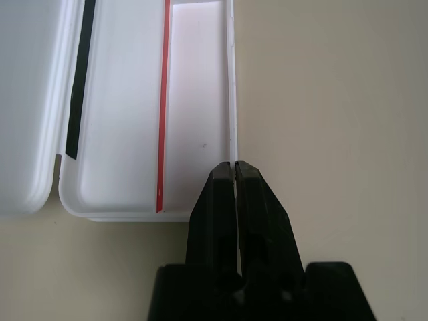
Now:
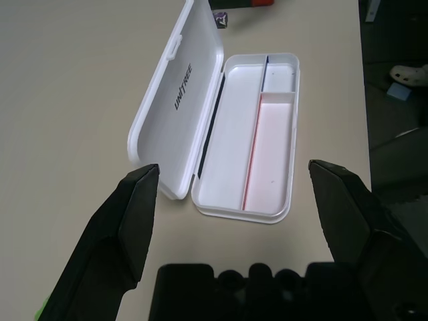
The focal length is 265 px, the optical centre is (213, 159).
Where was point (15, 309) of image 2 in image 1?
out of view
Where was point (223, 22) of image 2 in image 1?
out of view
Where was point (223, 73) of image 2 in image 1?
out of view
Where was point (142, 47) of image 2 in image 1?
out of view
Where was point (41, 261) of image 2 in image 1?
out of view
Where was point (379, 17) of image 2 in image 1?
out of view
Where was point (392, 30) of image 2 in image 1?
out of view
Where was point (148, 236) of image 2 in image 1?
on the gripper
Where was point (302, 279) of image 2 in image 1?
on the gripper
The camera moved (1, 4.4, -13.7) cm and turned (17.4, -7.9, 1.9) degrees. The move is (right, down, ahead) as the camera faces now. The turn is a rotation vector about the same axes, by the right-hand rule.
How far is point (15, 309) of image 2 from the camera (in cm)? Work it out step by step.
Same point in image 1: out of view, so can't triangulate
Estimated depth ≈ 22.5 cm
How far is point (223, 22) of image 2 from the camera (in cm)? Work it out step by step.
Same point in image 1: out of view, so can't triangulate
Estimated depth ≈ 37.5 cm
